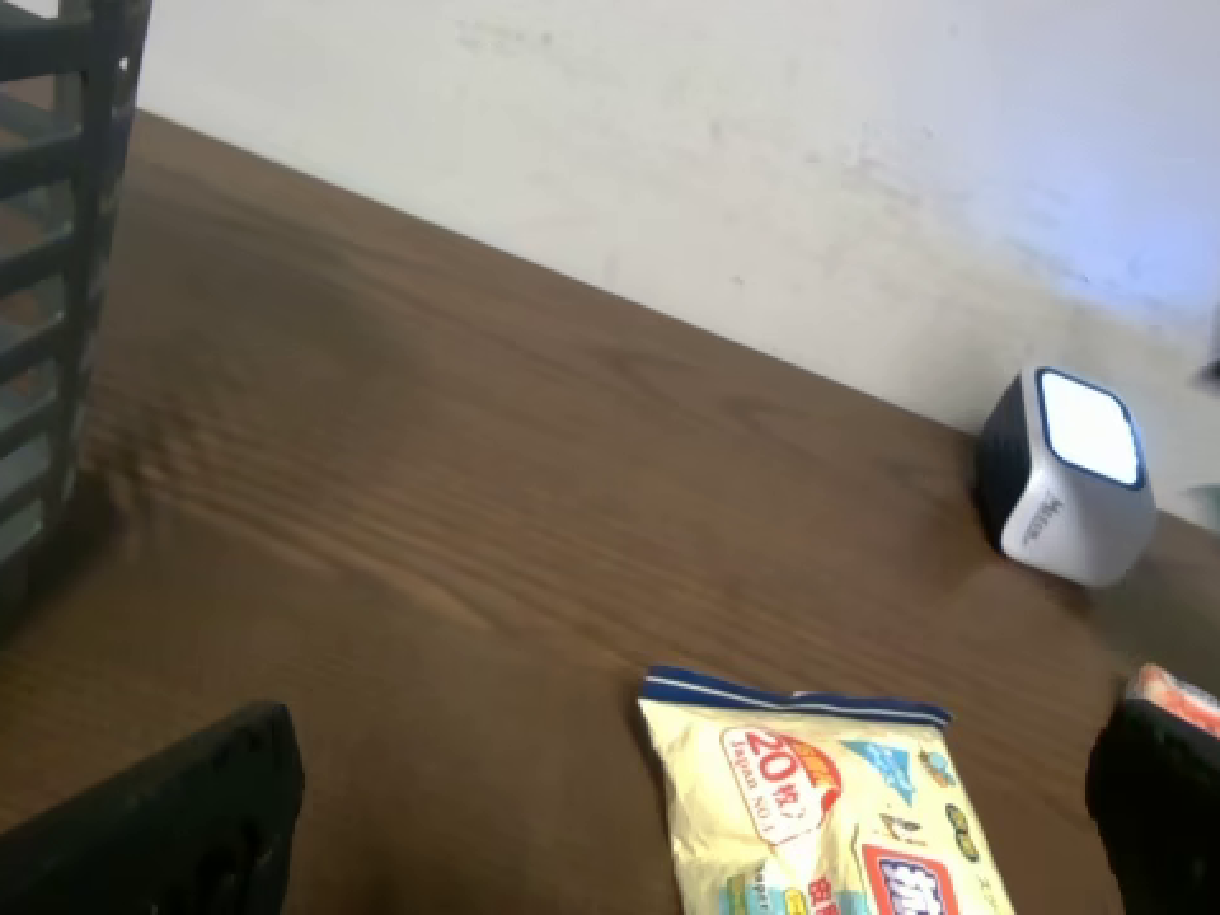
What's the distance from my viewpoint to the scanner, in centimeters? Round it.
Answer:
48 centimetres.
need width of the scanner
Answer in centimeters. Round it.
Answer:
roughly 12 centimetres
